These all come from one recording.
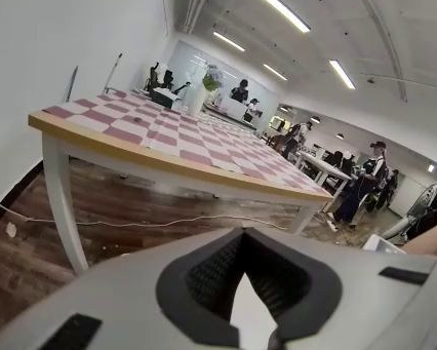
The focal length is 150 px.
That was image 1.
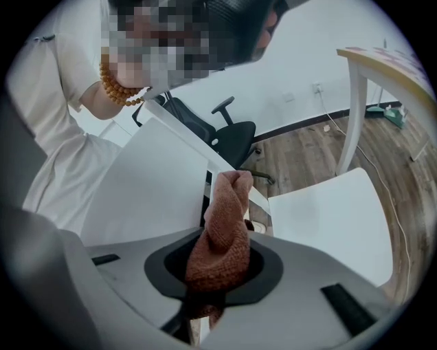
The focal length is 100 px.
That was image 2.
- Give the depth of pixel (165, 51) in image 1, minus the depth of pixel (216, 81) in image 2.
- 286 centimetres.
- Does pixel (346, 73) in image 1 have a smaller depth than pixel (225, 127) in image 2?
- No.
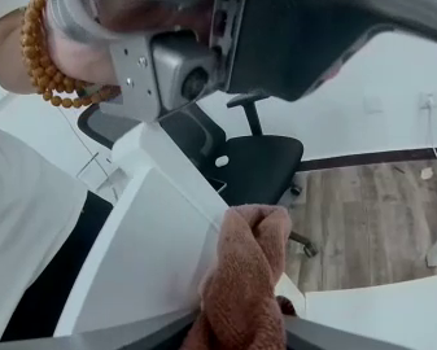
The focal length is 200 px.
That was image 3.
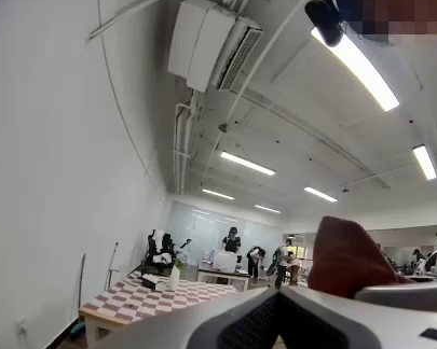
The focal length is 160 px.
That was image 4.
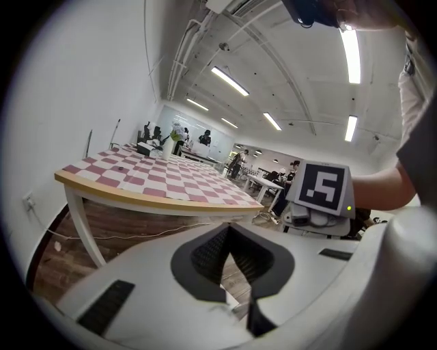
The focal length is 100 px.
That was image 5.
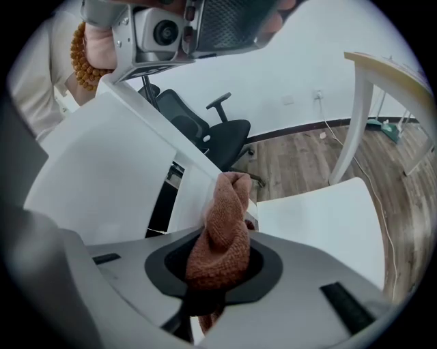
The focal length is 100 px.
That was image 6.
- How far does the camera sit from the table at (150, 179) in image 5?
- Roughly 40 centimetres.
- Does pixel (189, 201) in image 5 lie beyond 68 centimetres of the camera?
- No.
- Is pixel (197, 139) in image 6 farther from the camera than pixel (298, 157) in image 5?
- No.
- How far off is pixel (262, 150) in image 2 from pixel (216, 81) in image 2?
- Roughly 78 centimetres.
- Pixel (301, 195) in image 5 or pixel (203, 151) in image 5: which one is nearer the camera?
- Pixel (301, 195) in image 5.
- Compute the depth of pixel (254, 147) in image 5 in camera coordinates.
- Roughly 492 centimetres.
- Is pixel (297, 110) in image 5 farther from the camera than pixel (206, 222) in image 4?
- No.
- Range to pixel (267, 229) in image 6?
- Roughly 29 centimetres.
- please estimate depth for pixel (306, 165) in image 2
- Roughly 68 centimetres.
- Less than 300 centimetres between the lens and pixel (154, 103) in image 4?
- Yes.
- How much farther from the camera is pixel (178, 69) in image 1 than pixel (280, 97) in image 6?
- 319 centimetres.
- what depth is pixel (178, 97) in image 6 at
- Roughly 78 centimetres.
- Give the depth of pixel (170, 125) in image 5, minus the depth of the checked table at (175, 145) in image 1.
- 352 centimetres.
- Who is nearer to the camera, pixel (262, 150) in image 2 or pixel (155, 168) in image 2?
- Pixel (155, 168) in image 2.
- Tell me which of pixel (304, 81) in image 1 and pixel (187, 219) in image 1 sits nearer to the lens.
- Pixel (187, 219) in image 1.
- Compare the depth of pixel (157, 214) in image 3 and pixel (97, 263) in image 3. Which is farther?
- Pixel (157, 214) in image 3.
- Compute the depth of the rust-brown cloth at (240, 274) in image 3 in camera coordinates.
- Roughly 8 centimetres.
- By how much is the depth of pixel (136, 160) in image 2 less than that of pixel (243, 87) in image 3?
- 3 centimetres.
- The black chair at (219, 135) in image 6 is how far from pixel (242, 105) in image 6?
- Roughly 39 centimetres.
